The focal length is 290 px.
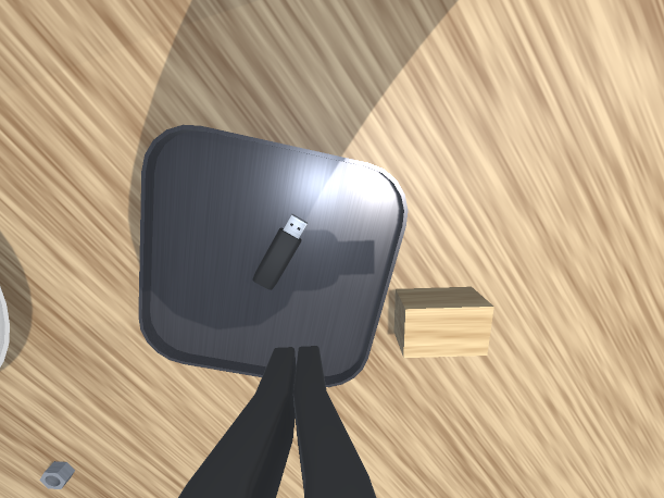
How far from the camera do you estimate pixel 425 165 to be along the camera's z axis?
190mm

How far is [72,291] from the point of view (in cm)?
21.5

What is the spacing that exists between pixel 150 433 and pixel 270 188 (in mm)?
237

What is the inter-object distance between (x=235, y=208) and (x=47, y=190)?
0.407ft

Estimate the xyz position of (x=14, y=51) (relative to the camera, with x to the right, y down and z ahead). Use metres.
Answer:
(-0.184, -0.114, 0.172)

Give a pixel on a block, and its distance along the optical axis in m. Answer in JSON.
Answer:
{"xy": [442, 322], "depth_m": 0.187}

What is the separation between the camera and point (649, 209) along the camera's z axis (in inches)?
7.80

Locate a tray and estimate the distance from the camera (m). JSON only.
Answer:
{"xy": [229, 234], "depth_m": 0.200}

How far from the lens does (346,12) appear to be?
167 mm

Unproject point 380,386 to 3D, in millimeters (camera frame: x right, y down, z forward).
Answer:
(40, 112, 238)

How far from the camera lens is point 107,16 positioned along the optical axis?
0.167 m

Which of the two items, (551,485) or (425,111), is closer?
(425,111)

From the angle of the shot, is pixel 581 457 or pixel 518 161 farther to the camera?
pixel 581 457

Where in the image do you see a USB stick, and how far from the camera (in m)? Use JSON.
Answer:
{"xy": [279, 252], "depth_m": 0.195}

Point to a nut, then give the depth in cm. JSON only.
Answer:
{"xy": [57, 475], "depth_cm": 25.2}

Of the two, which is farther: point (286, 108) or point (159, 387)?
point (159, 387)

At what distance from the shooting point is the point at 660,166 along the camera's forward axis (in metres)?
0.190

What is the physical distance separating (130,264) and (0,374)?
0.505 feet

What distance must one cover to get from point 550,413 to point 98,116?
15.77 inches

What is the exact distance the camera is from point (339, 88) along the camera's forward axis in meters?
0.178

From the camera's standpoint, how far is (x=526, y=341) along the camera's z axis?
227 millimetres
